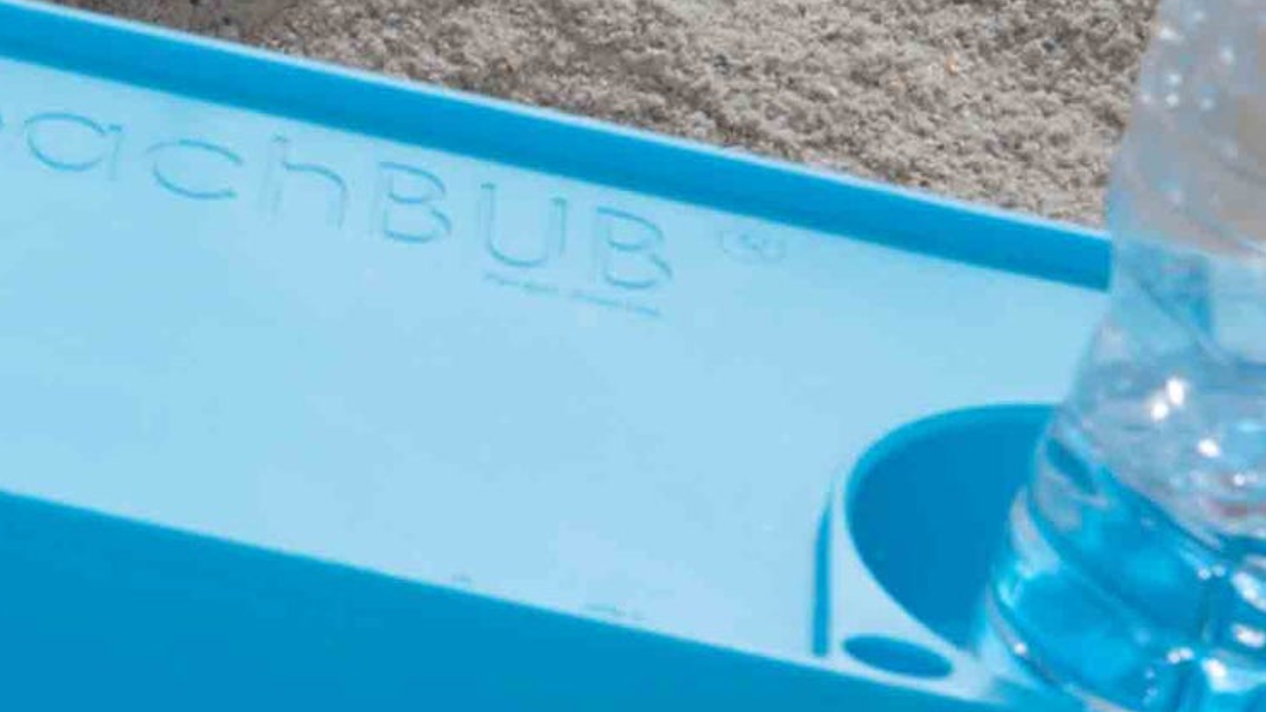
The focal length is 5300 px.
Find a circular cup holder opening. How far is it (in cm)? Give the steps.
Pixel: (936, 523)
Edges: (886, 669), (976, 410)
Size in the image = √((976 - 886)² + (669 - 410)²) = 274 px
True size ≈ 3.4 cm
Depth = focal length · true size / size in the image = 5300 · 3.4 / 274 = 65.8 cm
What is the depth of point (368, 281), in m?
0.670
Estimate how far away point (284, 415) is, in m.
0.635
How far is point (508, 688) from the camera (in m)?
0.602
